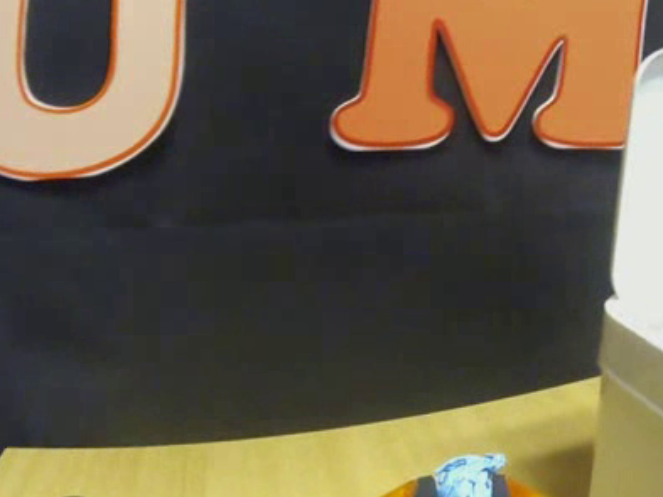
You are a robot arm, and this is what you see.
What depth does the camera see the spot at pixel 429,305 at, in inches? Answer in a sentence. Seen from the camera, the spot at pixel 429,305 lies at a depth of 22.4 in.
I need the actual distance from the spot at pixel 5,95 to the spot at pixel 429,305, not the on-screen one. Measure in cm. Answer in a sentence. Measured in 3D, the distance from the spot at pixel 5,95 to the spot at pixel 429,305 is 51.3 cm.
